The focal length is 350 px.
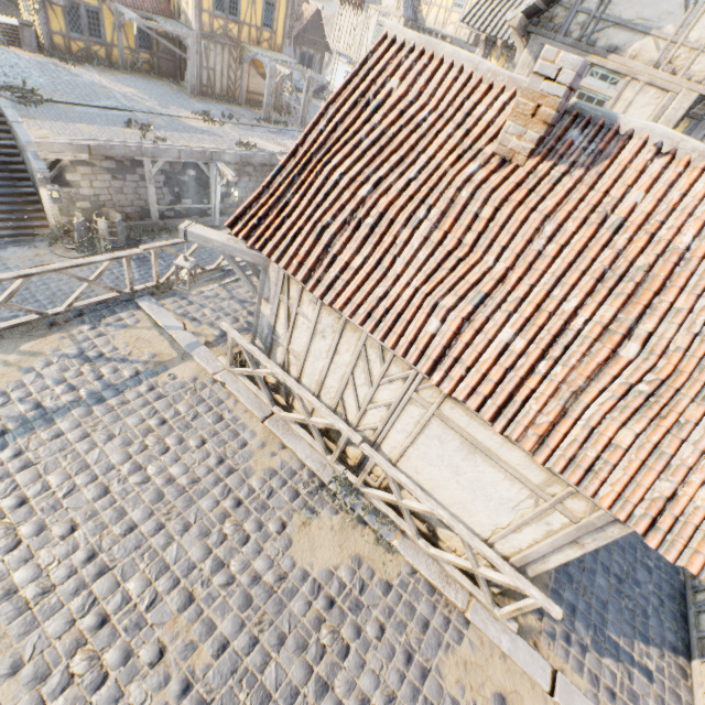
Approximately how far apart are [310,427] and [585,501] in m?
4.17

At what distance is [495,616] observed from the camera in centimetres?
544

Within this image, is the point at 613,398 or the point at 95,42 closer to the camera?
the point at 613,398

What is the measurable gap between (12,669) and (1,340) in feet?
17.1

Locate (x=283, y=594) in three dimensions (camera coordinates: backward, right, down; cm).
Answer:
(-495, -97, 339)

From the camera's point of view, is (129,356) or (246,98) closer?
(129,356)

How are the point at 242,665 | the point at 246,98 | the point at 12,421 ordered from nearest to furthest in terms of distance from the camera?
the point at 242,665, the point at 12,421, the point at 246,98

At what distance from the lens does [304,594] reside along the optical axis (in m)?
5.02

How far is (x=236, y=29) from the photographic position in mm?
20484

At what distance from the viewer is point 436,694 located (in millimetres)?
4668

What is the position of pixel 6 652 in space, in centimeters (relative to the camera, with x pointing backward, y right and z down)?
(-383, -377, 326)

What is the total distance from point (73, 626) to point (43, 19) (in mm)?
26905

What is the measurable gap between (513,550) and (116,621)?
528 centimetres

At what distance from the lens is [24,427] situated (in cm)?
548

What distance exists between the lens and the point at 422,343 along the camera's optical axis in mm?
4629

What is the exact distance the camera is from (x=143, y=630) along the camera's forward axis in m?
4.27

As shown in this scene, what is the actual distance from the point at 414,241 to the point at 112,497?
5746mm

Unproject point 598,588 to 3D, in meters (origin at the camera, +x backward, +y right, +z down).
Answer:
(-6.41, 4.48, 4.30)

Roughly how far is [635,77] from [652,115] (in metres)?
0.94

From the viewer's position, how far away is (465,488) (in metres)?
5.18

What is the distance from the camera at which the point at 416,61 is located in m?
5.62

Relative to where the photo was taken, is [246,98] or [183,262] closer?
[183,262]

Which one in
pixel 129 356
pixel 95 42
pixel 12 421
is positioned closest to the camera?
pixel 12 421
